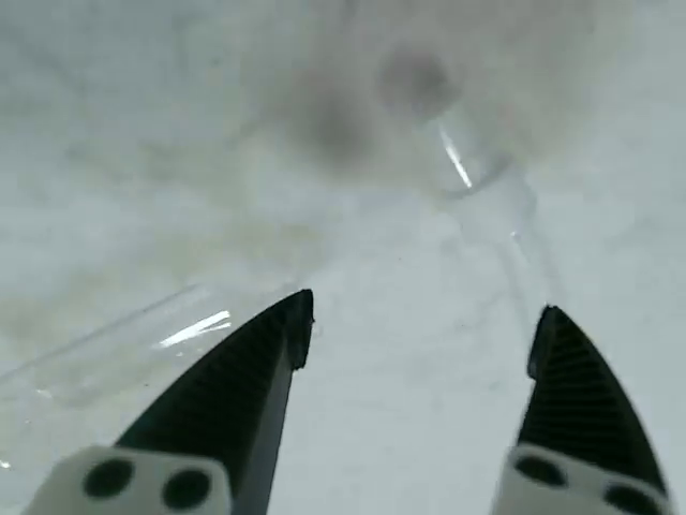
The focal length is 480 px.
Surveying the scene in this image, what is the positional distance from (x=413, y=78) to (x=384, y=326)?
0.097m

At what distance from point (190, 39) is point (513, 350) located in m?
0.173

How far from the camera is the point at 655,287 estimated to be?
20.8 centimetres

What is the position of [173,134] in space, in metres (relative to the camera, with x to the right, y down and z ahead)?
(-0.059, -0.040, 0.159)

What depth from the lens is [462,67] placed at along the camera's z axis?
16.1 cm

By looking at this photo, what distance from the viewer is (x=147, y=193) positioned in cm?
16.6

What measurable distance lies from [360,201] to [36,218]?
4.36 inches

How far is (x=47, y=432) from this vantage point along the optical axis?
199mm

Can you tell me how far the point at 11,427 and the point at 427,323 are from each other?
0.575 ft

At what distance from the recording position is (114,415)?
0.656ft

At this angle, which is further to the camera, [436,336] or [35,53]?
[436,336]

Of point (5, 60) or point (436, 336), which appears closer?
point (5, 60)

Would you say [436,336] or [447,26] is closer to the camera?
[447,26]

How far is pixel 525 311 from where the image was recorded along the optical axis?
20.5 centimetres

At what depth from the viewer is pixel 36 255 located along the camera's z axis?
0.170 m

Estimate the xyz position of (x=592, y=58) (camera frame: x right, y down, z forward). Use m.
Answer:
(0.081, -0.068, 0.165)

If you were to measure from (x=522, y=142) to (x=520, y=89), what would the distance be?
1.8cm

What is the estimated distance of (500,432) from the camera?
233 millimetres

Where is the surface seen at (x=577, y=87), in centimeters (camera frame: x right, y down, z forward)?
(7.8, -5.9, 16.9)

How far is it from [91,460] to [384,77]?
0.439 feet

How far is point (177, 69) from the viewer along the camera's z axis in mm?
151
